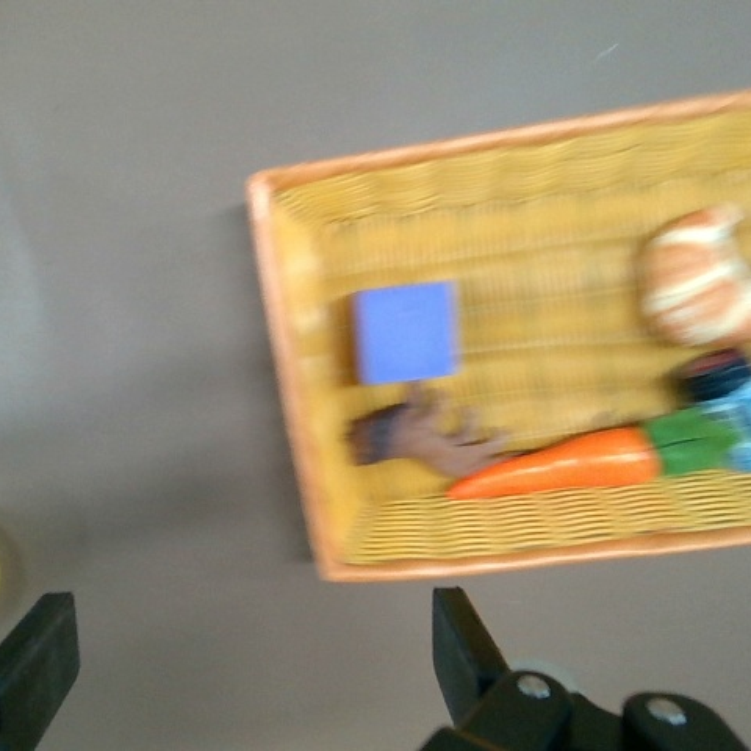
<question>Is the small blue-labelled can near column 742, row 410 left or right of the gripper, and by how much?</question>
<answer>Right: 12.3 inches</answer>
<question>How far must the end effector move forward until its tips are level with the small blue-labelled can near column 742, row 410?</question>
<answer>~9.4 inches</answer>
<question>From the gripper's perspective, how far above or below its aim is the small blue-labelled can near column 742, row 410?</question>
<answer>Up: 0.4 inches</answer>
